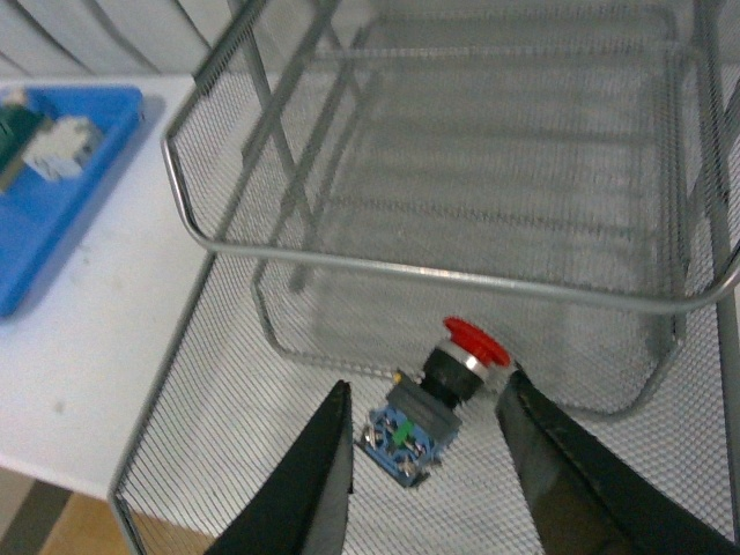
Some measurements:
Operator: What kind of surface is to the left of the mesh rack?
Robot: It's a plain white tabletop.
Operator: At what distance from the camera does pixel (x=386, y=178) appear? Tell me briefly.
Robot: 412mm or so.
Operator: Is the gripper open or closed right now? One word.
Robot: Open
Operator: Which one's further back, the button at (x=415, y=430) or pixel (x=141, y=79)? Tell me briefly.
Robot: Pixel (x=141, y=79), it's more distant.
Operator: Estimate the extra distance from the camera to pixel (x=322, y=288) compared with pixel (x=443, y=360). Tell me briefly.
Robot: The gap is 155mm.
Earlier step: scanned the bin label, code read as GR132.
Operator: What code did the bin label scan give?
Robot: GR132
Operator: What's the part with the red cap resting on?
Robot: It's resting on the lower tier of the metal mesh rack.
